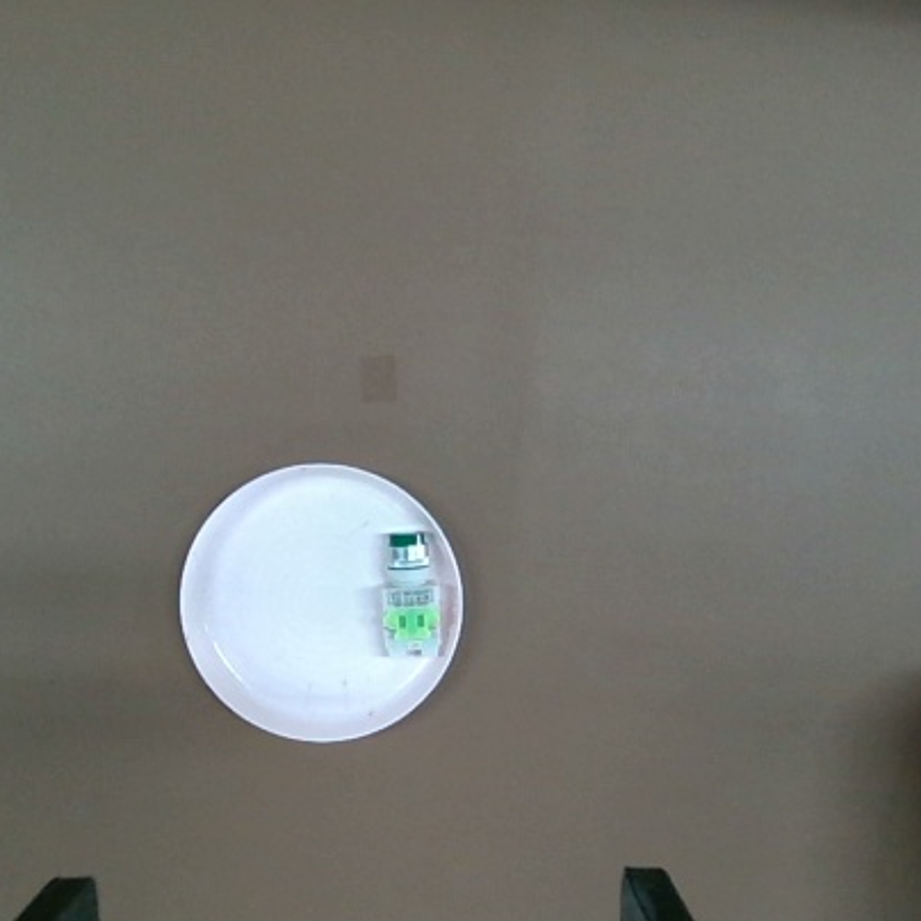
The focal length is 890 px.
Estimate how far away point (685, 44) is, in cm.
56.5
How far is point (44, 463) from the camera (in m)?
0.58
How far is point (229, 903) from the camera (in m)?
0.62
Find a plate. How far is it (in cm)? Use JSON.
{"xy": [286, 559], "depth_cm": 59.3}
